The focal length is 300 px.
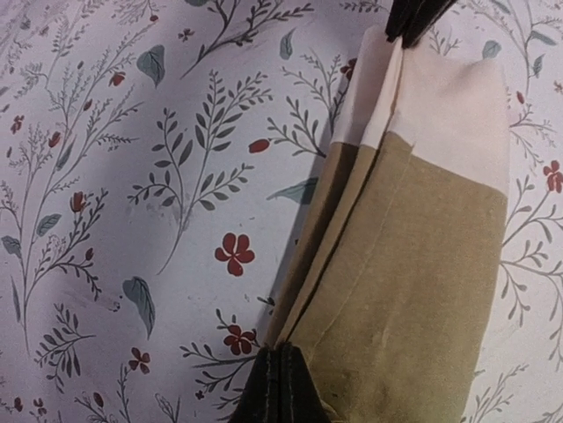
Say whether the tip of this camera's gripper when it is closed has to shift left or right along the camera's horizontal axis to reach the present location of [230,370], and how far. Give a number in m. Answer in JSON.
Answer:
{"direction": "left", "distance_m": 0.020}

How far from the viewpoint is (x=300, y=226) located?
12.1 cm

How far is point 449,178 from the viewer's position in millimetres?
110

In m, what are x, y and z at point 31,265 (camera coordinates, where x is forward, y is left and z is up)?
(0.131, 0.144, -0.034)

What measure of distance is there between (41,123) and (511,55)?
0.310 metres

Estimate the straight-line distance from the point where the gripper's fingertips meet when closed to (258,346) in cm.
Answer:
2.0

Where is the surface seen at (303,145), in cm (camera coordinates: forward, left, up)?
(12.9, -1.1, 2.7)

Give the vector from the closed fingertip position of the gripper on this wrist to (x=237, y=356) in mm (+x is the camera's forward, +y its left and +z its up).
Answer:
(18, 17, -9)

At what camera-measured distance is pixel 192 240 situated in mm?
125

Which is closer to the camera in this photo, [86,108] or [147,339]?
[147,339]

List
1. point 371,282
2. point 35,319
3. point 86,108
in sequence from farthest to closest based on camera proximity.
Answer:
point 86,108 > point 35,319 > point 371,282

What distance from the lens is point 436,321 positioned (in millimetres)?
98

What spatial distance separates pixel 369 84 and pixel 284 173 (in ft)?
0.190

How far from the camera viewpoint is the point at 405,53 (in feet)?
0.411

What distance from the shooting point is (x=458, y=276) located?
0.101 metres

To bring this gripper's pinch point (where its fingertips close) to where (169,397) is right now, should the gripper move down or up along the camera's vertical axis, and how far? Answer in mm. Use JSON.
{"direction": "down", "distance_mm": 33}

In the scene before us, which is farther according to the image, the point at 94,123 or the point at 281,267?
the point at 94,123

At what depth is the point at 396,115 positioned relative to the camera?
4.59 inches

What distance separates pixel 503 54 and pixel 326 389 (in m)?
0.204

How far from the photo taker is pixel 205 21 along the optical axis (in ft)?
0.511

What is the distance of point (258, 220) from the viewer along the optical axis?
12.4 centimetres

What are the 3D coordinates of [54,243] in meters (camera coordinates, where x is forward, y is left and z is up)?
(0.132, 0.124, -0.020)

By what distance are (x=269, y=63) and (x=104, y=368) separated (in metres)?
0.174

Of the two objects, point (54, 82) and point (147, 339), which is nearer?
point (147, 339)

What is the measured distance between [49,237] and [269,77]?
0.148 m

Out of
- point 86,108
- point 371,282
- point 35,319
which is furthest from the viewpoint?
point 86,108

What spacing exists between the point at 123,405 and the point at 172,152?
127mm
